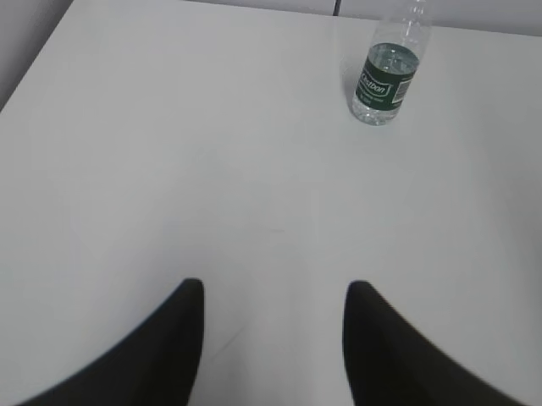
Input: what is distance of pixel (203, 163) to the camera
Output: It's roughly 0.438m from the lens.
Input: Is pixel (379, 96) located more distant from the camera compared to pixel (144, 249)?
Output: Yes
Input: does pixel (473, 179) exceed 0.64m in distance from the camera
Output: No
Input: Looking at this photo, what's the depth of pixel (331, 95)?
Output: Approximately 0.535m.
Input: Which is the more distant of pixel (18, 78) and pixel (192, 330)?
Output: Pixel (18, 78) is further away.
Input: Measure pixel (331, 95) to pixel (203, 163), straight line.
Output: It comes to 0.201m.
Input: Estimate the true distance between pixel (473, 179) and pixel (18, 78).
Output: Approximately 0.574m.
